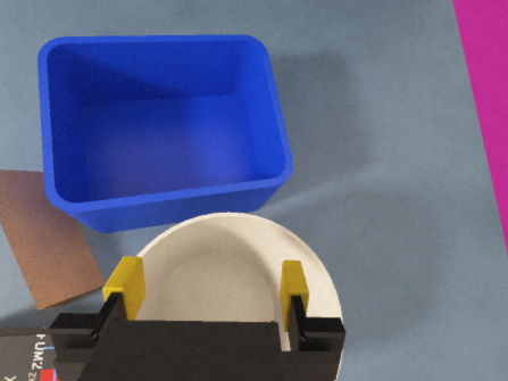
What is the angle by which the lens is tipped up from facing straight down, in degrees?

20

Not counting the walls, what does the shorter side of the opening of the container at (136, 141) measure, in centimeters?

12.9

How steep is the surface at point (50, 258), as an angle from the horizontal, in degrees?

55

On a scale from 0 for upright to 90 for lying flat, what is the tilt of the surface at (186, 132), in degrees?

90

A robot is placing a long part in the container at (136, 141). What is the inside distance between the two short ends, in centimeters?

16.9

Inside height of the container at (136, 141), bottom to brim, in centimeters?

8.3

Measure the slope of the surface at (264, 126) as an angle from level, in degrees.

90

